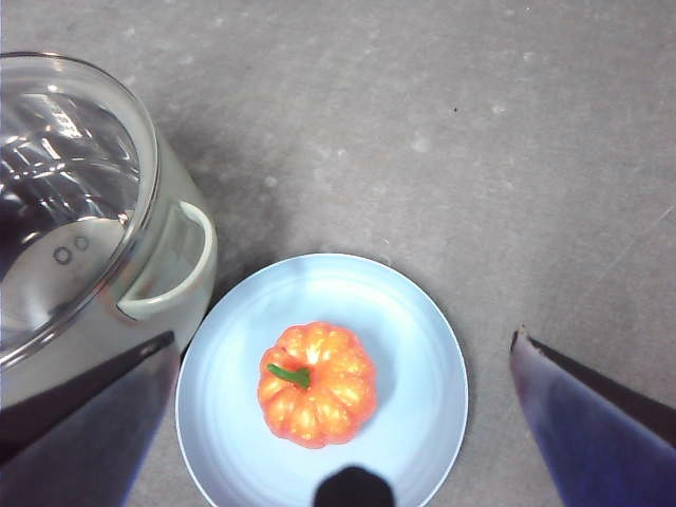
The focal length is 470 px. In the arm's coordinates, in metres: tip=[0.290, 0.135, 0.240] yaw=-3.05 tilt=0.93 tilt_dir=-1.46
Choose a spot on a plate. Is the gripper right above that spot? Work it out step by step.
Plate: pixel (407, 318)
Going straight down, the gripper lands at: (350, 464)
Offset right in the picture ≈ 0.045 m
Offset up in the picture ≈ 0.102 m
Picture right, in the arm's axes = (cos(yaw), sin(yaw)) = (cos(-3.05), sin(-3.05)) = (-0.996, -0.091)
Picture up, in the arm's axes = (-sin(yaw), cos(yaw)) = (0.091, -0.996)
Move = offset right * picture right + offset up * picture up = 0.045 * (-0.996, -0.091) + 0.102 * (0.091, -0.996) = (-0.036, -0.106) m
New position = tip + move = (0.290, 0.135) + (-0.036, -0.106) = (0.254, 0.029) m
Distance to move = sqrt((-0.036)^2 + (-0.106)^2) = 0.112 m
Lined up (within 0.02 m)? 0.112 >= 0.02, so no
